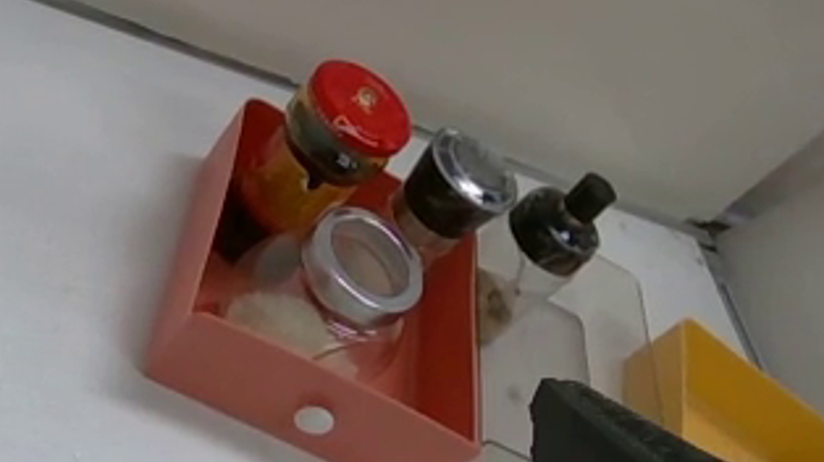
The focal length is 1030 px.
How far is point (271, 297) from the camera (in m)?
0.564
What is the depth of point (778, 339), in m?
0.997
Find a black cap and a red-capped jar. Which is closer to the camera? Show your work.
Black cap: at (589, 195), depth ~ 64.2 cm
Red-capped jar: at (345, 116), depth ~ 55.8 cm
Compare the depths: 55.8 < 64.2
Closer: red-capped jar
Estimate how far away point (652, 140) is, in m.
0.935
